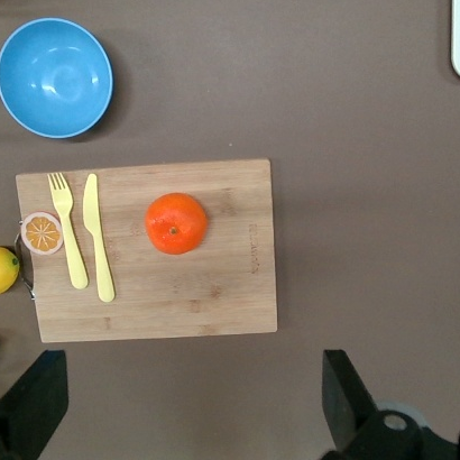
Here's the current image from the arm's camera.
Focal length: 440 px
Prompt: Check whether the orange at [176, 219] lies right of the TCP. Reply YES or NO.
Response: NO

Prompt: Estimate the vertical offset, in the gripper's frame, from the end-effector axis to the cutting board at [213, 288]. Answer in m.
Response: Down 0.100 metres

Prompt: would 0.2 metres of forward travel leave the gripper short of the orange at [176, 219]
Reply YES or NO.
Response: YES

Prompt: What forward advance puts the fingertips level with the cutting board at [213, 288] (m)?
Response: 0.414 metres

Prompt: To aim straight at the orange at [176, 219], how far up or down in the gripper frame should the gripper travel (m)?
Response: Up 0.004 metres

